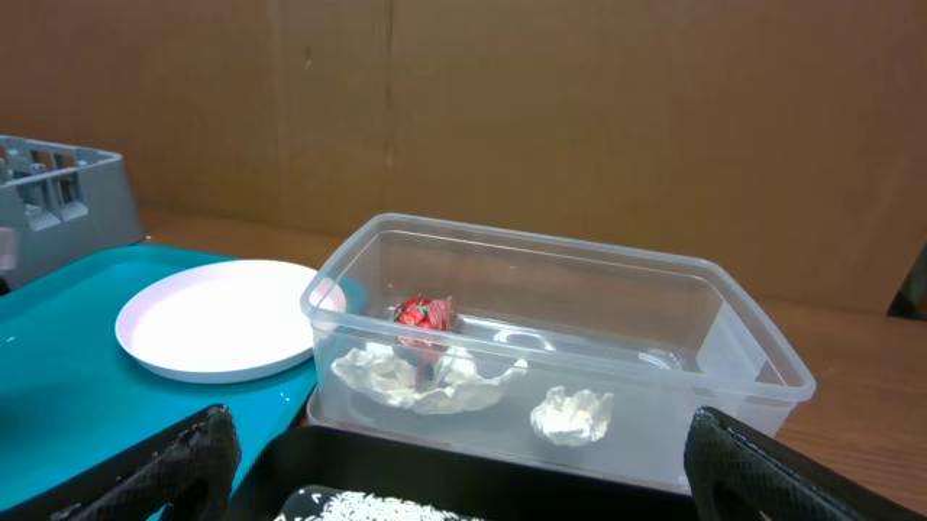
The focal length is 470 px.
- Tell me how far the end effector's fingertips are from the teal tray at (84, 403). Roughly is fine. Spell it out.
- Thirty-six centimetres.
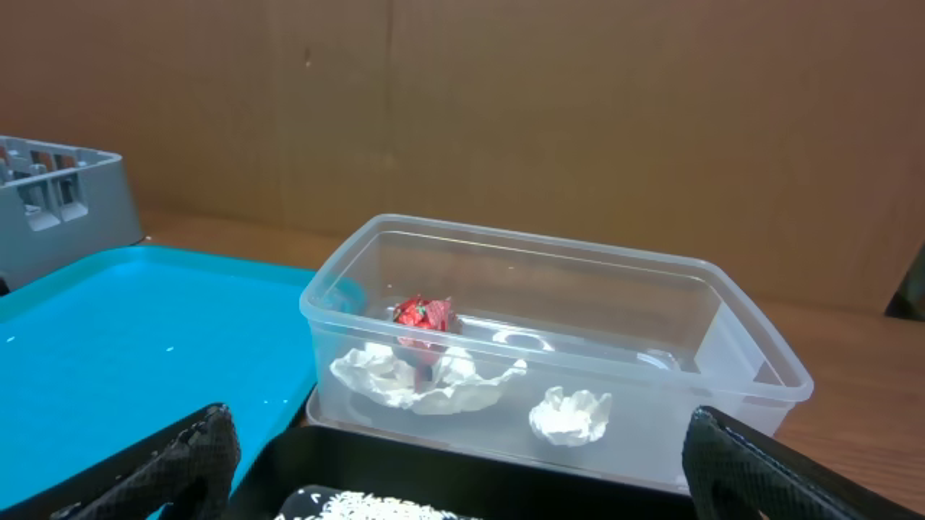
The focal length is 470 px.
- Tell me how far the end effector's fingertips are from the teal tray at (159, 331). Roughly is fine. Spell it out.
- Forty-one centimetres.
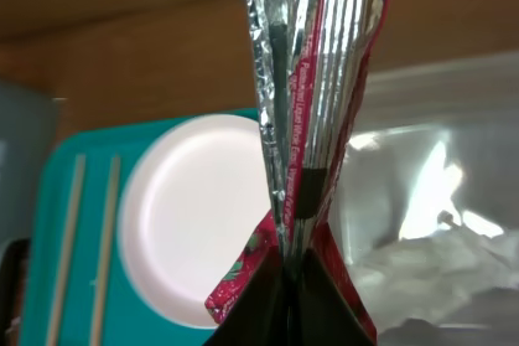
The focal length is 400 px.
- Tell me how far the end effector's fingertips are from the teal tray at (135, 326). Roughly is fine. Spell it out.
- Thirty-six centimetres.
